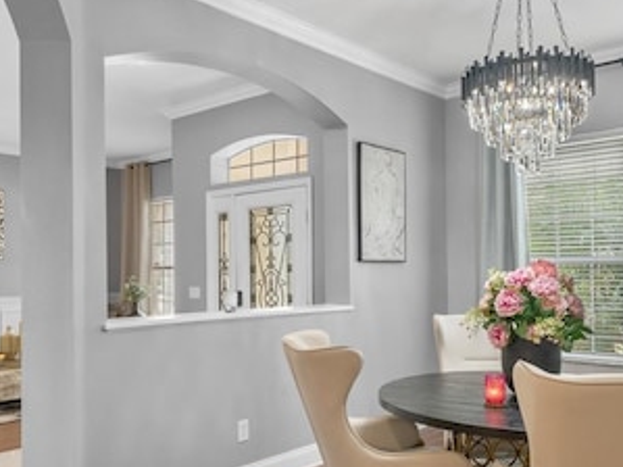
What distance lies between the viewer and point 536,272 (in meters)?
2.55

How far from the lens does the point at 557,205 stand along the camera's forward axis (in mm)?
4642

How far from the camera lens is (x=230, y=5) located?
364cm

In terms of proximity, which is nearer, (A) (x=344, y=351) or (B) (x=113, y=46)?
(A) (x=344, y=351)

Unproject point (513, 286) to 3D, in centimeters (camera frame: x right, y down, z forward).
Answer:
(80, 22, 253)

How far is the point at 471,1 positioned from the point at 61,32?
2.17 m

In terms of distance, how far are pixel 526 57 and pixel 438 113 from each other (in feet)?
8.11

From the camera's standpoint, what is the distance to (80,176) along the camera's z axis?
2812 mm

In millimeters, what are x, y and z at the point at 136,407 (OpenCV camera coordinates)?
(-837, 838, 3028)

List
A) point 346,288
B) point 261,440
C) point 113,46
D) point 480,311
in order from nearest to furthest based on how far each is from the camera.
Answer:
point 480,311, point 113,46, point 261,440, point 346,288

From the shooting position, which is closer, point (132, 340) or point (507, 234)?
point (132, 340)

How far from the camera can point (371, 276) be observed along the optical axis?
4.55 meters

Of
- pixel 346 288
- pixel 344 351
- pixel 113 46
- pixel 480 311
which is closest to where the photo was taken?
pixel 344 351

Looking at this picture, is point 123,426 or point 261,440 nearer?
point 123,426

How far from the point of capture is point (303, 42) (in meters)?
4.13

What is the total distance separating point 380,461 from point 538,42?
3178mm

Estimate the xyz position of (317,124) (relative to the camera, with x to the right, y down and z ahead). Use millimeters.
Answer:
(45, -741, 4565)

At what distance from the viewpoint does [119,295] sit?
8.06 m

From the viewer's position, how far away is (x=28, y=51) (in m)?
2.81

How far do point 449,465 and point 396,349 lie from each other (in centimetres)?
255

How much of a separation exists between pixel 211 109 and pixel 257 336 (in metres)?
2.79

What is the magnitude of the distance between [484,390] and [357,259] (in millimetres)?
1929

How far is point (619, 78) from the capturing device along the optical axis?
4.44 m
